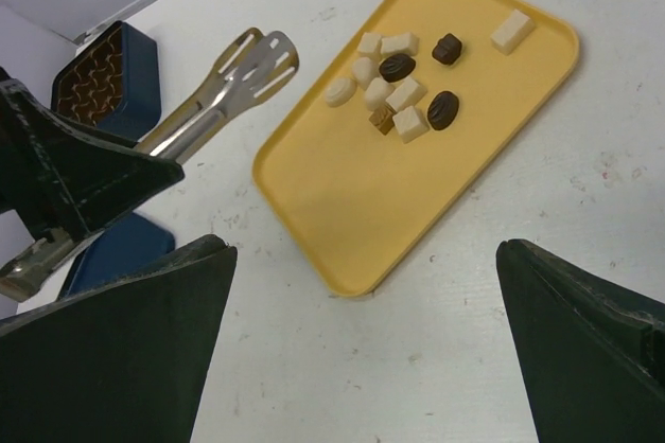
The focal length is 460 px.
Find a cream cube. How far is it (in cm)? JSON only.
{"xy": [517, 27], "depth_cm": 39.5}
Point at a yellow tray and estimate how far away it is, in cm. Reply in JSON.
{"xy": [357, 189], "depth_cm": 44.8}
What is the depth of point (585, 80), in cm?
36.9
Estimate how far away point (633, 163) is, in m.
0.33
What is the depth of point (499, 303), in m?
0.35
